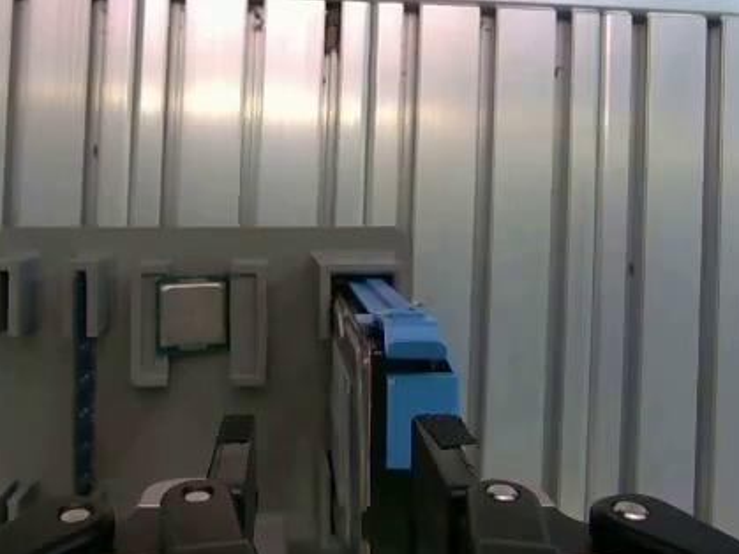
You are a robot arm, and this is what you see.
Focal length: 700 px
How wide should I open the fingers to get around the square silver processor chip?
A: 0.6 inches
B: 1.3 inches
B
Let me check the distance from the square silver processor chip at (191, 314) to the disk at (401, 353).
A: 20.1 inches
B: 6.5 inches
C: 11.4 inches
B
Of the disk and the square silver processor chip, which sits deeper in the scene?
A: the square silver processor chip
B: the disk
A
